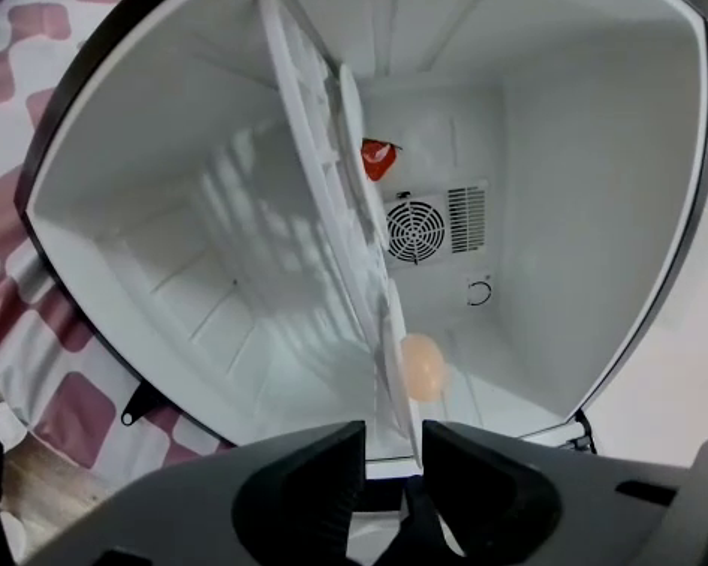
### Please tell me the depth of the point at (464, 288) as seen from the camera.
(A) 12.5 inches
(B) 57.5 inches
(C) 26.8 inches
(A) 12.5 inches

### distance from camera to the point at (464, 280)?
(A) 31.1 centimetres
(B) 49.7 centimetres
(A) 31.1 centimetres

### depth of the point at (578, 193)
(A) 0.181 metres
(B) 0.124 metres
(B) 0.124 metres

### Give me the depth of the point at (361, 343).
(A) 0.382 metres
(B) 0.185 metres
(A) 0.382 metres

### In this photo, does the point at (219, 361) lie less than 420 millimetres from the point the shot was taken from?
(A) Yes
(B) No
(A) Yes

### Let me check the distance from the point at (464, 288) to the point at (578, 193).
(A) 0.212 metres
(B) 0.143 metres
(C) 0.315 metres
(A) 0.212 metres

